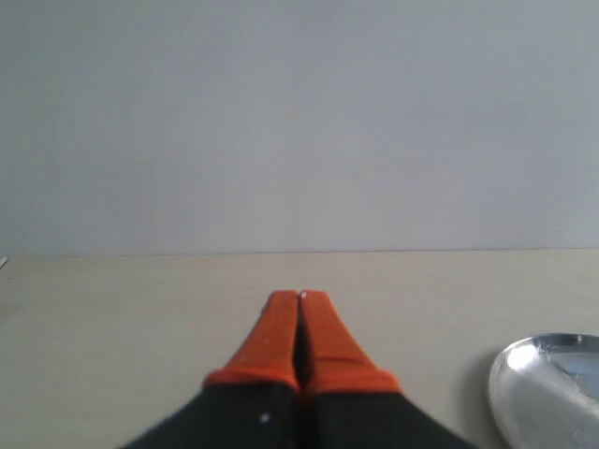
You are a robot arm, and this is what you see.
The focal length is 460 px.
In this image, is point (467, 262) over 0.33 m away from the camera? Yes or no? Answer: yes
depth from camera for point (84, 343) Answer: 0.523 m
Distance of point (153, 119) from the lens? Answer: 0.616 m
